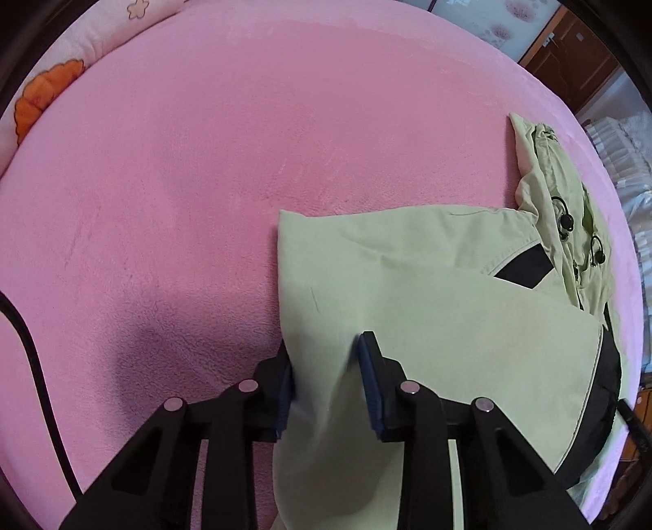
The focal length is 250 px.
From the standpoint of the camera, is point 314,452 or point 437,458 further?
point 314,452

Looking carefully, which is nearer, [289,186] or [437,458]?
[437,458]

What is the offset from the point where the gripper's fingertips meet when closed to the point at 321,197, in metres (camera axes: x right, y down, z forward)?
(-0.001, -0.079, 0.006)

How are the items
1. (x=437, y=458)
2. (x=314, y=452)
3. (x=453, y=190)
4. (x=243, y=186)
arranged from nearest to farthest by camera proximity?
(x=437, y=458)
(x=314, y=452)
(x=243, y=186)
(x=453, y=190)

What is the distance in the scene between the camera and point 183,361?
0.330 ft

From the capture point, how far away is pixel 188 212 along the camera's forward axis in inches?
4.71

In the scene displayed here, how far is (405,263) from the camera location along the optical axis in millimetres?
131

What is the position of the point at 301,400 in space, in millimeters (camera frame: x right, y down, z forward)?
(-10, 52, 97)

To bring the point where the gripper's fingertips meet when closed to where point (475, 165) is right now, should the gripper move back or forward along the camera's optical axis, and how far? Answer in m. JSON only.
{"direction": "forward", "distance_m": 0.044}

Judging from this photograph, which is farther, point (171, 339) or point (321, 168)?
point (321, 168)

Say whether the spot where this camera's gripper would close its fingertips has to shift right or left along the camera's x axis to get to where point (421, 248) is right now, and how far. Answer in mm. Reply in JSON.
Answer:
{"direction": "right", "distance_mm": 55}

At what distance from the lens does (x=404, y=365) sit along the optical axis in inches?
4.59

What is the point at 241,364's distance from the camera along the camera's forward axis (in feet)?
0.349

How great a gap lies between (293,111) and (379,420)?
0.627 feet

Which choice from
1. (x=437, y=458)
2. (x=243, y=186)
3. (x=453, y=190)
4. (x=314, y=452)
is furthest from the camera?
(x=453, y=190)

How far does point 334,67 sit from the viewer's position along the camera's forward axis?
18.5 centimetres

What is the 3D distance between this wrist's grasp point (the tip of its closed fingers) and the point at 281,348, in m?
0.035

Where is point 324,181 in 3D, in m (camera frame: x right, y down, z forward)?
(0.000, -0.056, 0.140)

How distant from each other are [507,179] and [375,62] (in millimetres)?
192

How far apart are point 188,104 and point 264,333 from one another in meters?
0.185

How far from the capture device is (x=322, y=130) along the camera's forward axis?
153 millimetres

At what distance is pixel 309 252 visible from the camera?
0.398ft

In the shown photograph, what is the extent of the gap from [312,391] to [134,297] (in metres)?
0.099

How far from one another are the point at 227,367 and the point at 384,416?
7.3 cm

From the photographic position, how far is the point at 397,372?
8.7 cm

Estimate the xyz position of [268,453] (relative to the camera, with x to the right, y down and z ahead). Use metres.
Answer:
(-0.028, 0.087, 0.100)

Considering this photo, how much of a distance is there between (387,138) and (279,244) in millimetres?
117
